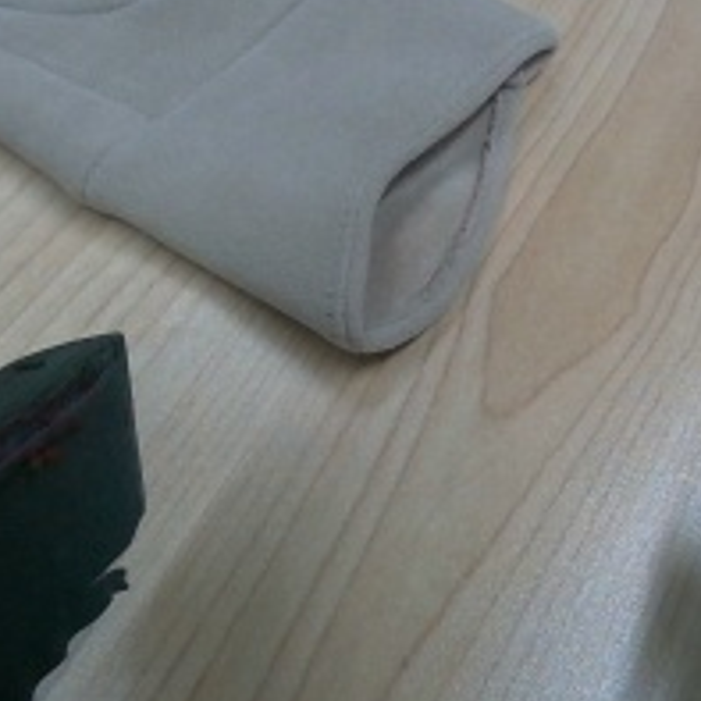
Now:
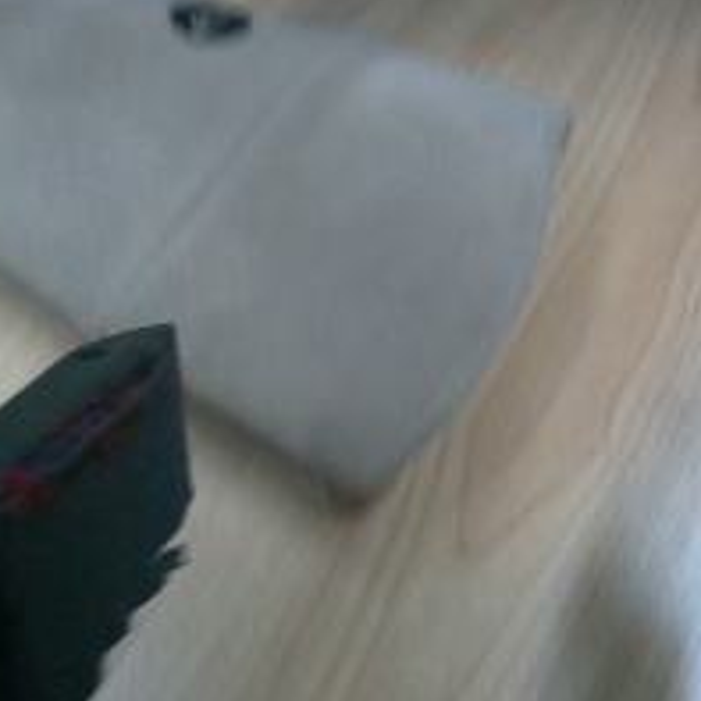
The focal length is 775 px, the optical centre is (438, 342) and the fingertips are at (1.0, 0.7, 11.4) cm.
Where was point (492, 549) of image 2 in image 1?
[517, 410]
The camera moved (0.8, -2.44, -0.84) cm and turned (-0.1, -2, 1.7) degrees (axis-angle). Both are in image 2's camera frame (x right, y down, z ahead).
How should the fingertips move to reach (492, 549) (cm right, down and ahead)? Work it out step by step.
Same point in image 1: (517, 410)
Lens distortion: small
With the camera's turn undone = (517, 410) rotated by (0.1, 2, -1.7) degrees = (546, 406)
Disparity in y = 406 − 549 = -143 px
Pixels from centre = 406 − 342 = 64 px
Depth = (focal length × move down − pixels from centre × move ahead) / disparity = (775 × (-2.44) − 64 × (-0.84)) / (-143) = (-1891 − (-53.76)) / (-143) = -1837.24 / (-143) = 12.8 cm
Right of the camera = (x − centre x) × depth / focal length = (492 − 438) × 12.8 / 775 = 0.9 cm
Down from the camera = (y − centre y) × depth / focal length = (549 − 342) × 12.8 / 775 = 3.4 cm
Offset = (right, down, depth) − fingertips = (0.9, 3.4, 12.8) − (1.0, 0.7, 11.4) = (-0.1, 2.7, 1.4) cm
Between the fingers? no
